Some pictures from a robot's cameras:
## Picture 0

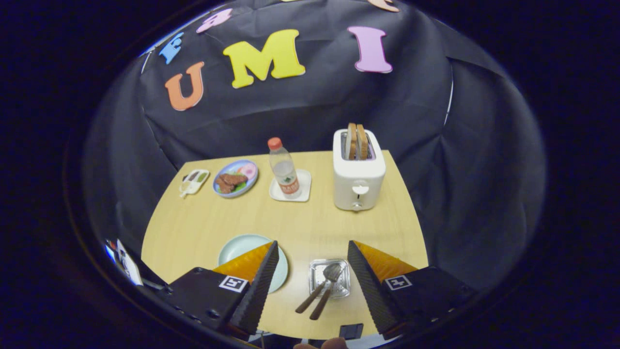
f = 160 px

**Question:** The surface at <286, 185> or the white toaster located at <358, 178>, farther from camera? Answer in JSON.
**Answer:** {"estimate": "surface at <286, 185>"}

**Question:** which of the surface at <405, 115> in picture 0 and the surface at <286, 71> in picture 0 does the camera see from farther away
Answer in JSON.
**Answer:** {"estimate": "surface at <405, 115> in picture 0"}

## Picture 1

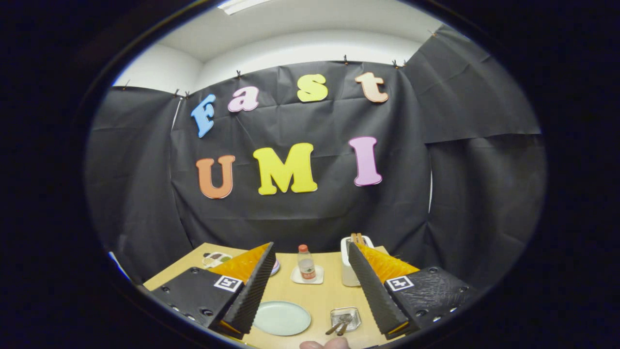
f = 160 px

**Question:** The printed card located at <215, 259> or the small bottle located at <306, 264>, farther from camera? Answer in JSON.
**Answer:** {"estimate": "printed card"}

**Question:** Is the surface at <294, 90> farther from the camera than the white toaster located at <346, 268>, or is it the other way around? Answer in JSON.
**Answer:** {"estimate": "surface at <294, 90>"}

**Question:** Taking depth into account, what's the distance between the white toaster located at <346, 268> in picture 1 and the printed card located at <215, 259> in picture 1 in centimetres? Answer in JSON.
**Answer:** {"estimate_cm": 67.1}

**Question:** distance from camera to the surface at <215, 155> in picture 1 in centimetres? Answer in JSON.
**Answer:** {"estimate_cm": 83.1}

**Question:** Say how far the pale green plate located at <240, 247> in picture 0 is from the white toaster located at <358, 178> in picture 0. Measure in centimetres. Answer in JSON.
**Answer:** {"estimate_cm": 37.5}

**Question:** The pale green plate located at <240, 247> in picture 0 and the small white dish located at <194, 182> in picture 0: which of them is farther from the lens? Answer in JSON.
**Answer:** {"estimate": "small white dish"}

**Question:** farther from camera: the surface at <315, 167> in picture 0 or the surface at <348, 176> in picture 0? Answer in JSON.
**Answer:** {"estimate": "surface at <315, 167> in picture 0"}

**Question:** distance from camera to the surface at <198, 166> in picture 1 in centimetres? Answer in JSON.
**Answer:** {"estimate_cm": 83.1}

